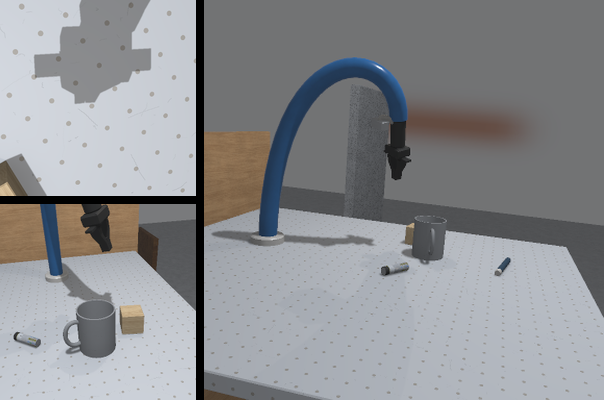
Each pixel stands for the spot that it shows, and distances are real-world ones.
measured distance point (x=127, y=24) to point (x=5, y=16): 4.8 inches
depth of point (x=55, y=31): 12.8 inches
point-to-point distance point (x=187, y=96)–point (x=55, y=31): 6.4 inches
